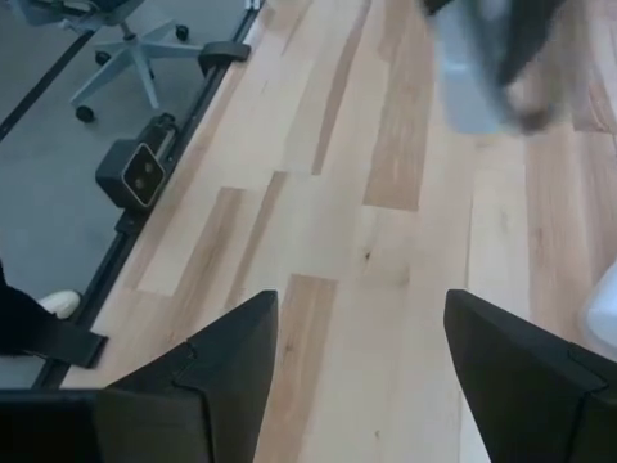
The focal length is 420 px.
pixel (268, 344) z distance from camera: 9.3 centimetres.
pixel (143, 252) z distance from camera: 35.6 centimetres.
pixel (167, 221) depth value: 37.2 centimetres.
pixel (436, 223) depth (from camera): 33.7 centimetres.
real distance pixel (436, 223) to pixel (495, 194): 5.9 centimetres.
